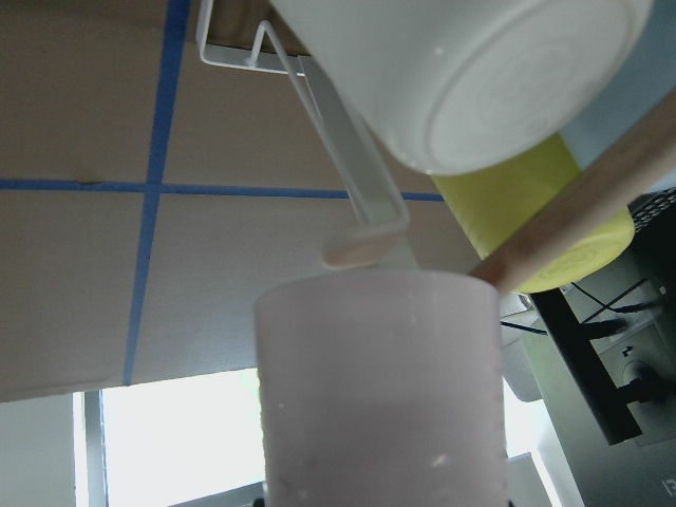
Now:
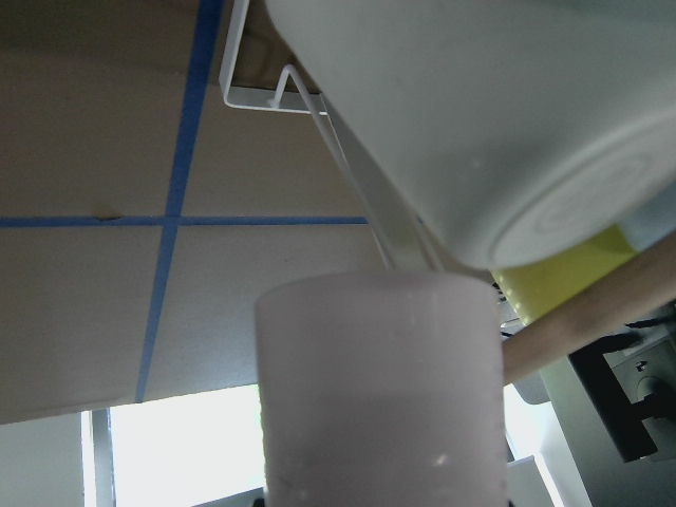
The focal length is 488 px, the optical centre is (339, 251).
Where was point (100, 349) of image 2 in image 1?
[86, 325]
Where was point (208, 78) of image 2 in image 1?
[185, 35]
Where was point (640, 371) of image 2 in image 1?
[626, 356]
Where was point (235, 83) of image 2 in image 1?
[212, 42]
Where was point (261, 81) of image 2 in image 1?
[238, 41]
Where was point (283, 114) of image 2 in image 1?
[261, 74]
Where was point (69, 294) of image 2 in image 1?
[52, 264]
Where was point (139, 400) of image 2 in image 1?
[128, 383]
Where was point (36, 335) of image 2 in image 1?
[20, 307]
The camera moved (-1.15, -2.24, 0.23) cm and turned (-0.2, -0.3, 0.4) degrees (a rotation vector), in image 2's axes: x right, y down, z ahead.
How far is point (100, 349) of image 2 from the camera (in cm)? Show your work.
Match in image 1: (86, 325)
Lens distortion: small
Without the rotation = (86, 325) rotated by (0.2, 0.3, -0.4) degrees = (90, 325)
Shift in y = 325 - 349 = -24 px
Pixels from centre = 325 - 251 = 74 px
Depth = (focal length * move down - pixels from centre * move ahead) / shift = (488 * (-2.24) - 74 * 0.23) / (-24) = (-1093.12 - 17.02) / (-24) = -1110.14 / (-24) = 46.3 cm
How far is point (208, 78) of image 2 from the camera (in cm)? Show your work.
Match in image 1: (185, 35)
Lens distortion: small
Without the rotation = (185, 35) rotated by (0.2, 0.3, -0.4) degrees = (186, 34)
Shift in y = 34 - 78 = -44 px
Pixels from centre = 34 - 251 = -217 px
Depth = (focal length * move down - pixels from centre * move ahead) / shift = (488 * (-2.24) - (-217) * 0.23) / (-44) = (-1093.12 - (-49.91)) / (-44) = -1043.21 / (-44) = 23.7 cm
